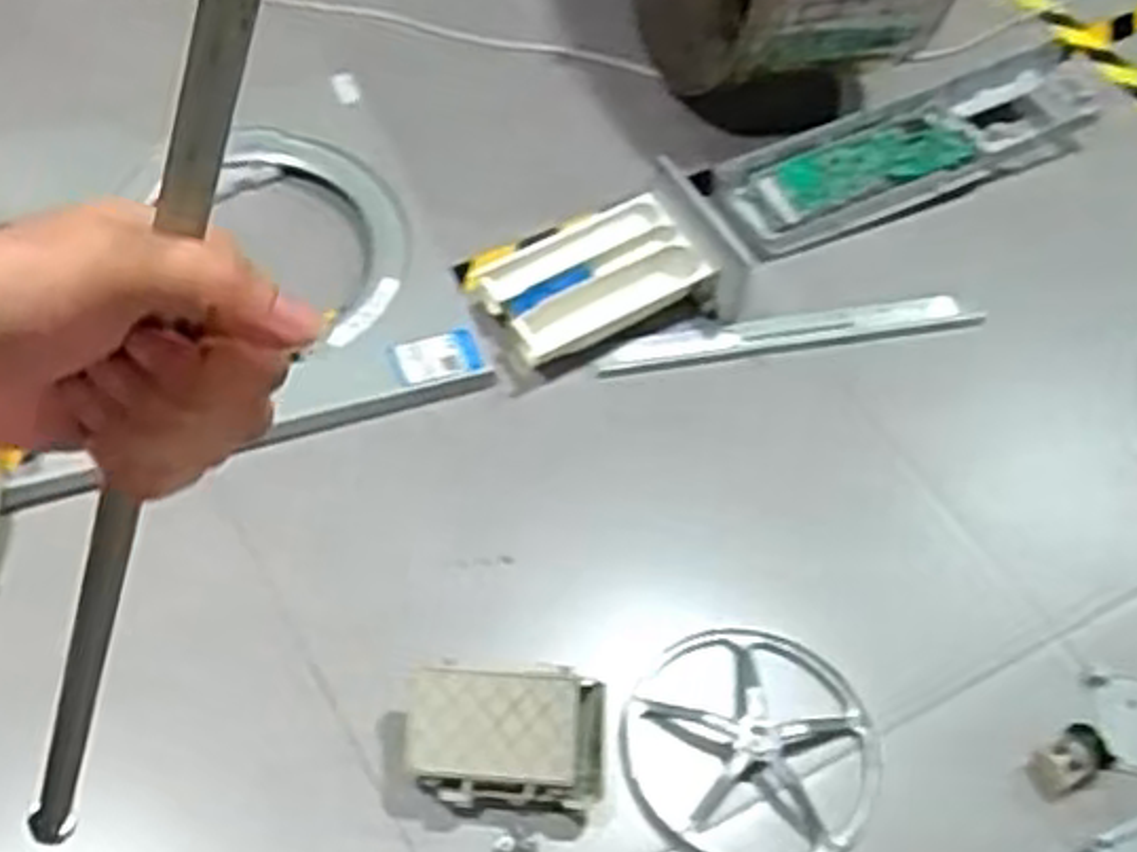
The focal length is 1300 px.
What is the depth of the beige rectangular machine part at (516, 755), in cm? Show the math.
Endpoints: (402, 746), (603, 746)
Physical size ≈ 21.2 cm
Size in the image = 603 − 402 = 201 px
Distance = focal length × physical size / size in the image = 1300 × 21.2 / 201 = 137.1 cm
